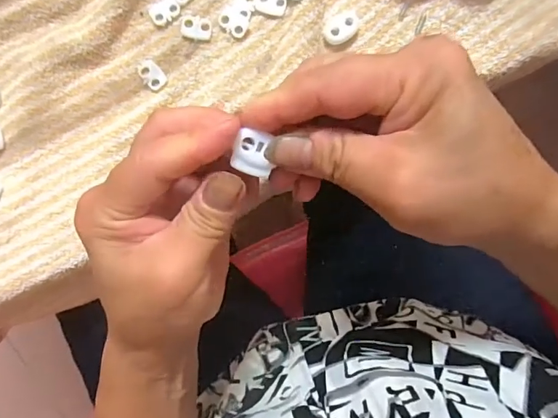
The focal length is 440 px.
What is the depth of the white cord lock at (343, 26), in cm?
26.9
